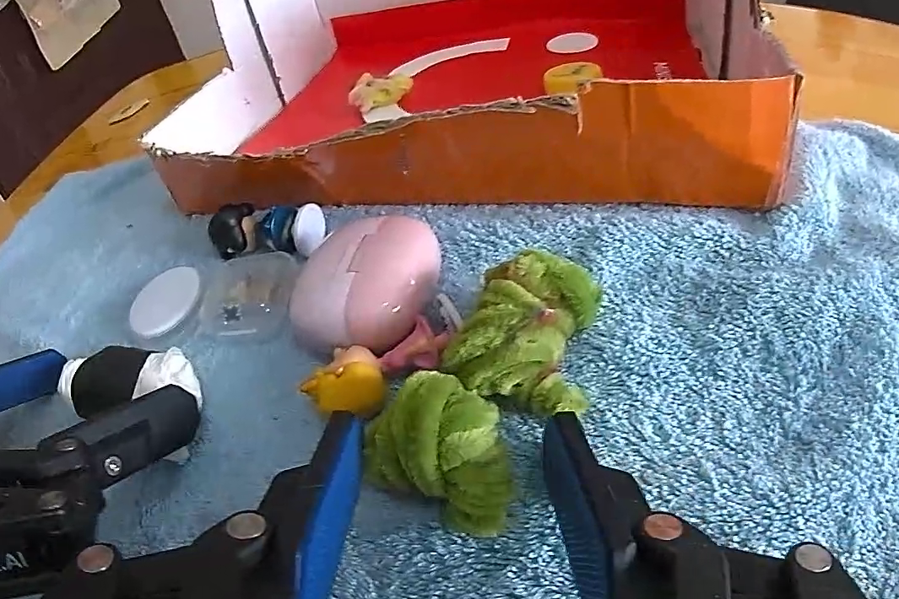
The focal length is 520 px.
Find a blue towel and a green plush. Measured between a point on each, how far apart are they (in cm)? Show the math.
Blue towel: at (887, 369), depth: about 11.1 cm
Green plush: at (433, 442), depth: about 11.1 cm
Offset across the image: about 13.2 cm
Depth offset = 11.1 - 11.1 = 0.0 cm
Total distance = sqrt(offset across the image^2 + depth offset^2) = sqrt(13.2^2 + 0.0^2) = 13.2 cm
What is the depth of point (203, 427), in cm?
15.3
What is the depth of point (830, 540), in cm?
8.9
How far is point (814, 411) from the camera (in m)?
0.112
